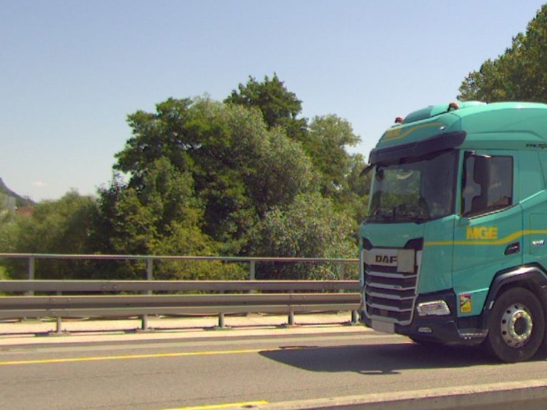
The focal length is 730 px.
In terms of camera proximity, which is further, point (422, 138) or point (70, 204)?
point (70, 204)

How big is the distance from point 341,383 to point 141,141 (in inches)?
1873

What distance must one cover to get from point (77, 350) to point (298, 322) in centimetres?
421

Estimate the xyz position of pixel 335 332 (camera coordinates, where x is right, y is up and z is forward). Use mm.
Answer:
(1093, -2154, 12809)

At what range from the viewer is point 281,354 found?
10213mm

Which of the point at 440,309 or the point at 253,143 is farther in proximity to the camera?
the point at 253,143

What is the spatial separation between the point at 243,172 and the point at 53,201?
1401 cm

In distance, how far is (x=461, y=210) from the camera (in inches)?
381

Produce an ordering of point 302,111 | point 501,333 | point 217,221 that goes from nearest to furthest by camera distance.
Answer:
1. point 501,333
2. point 217,221
3. point 302,111

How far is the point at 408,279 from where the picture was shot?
10.3 m

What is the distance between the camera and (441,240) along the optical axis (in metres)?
9.73

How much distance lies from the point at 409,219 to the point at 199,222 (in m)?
43.9

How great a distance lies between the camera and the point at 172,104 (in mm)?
52680

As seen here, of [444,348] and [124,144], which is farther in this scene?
[124,144]

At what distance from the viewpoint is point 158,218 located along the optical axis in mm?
49068

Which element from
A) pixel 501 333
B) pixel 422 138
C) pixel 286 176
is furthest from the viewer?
pixel 286 176

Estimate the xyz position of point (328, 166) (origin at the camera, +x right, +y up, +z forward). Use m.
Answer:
(5.96, 3.99, 78.76)

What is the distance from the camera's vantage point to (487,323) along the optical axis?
9.86 m

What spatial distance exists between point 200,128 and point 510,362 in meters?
44.6

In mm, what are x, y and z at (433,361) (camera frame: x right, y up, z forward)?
(2115, -1991, 9460)

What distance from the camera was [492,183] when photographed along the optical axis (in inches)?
411

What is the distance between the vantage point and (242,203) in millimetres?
57194

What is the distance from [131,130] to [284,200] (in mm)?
12108
